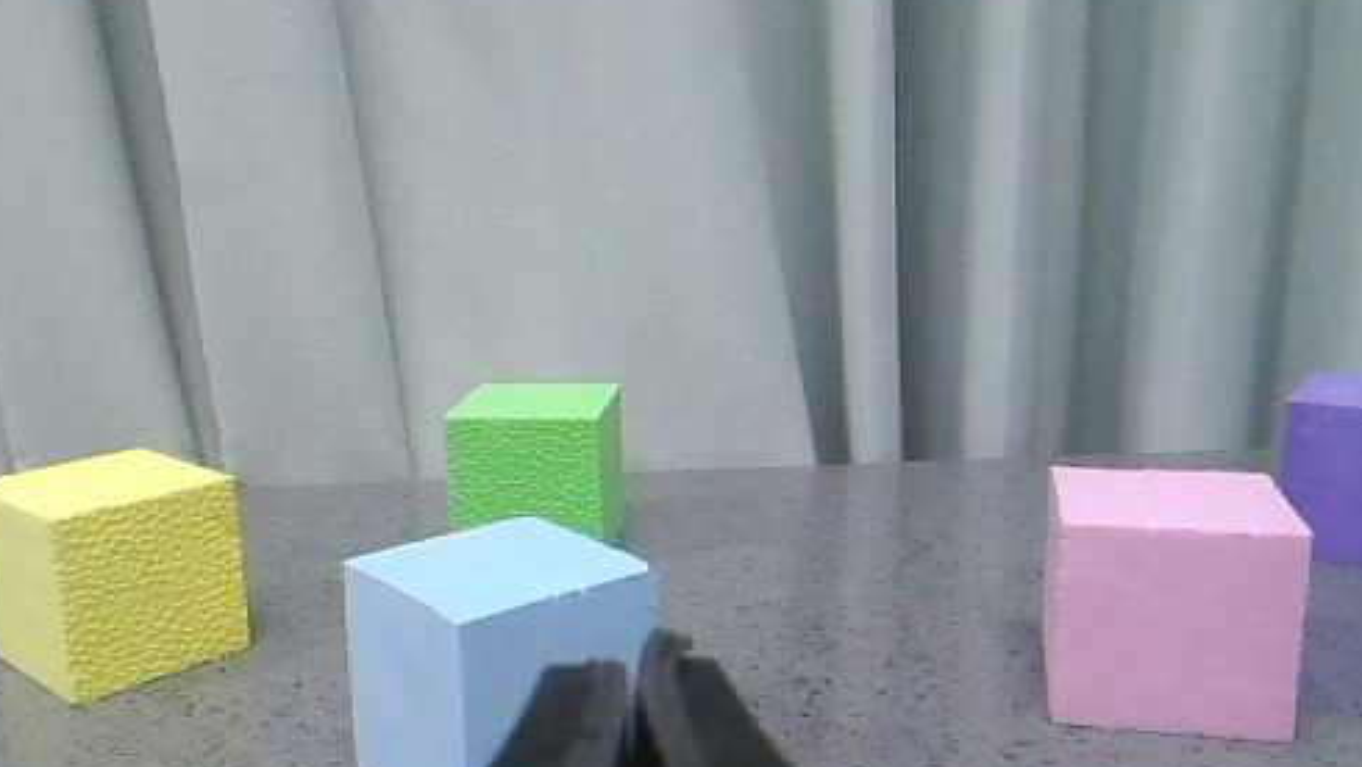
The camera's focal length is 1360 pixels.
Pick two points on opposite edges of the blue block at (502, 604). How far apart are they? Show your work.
Actual size: about 7.9 cm
Endpoints: (353, 727), (586, 537)
Size in pixels = sqrt((586 - 353)^2 + (727 - 537)^2) = 301 px
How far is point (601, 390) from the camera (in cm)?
55.6
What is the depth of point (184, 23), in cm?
60.0
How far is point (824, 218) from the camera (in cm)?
65.1
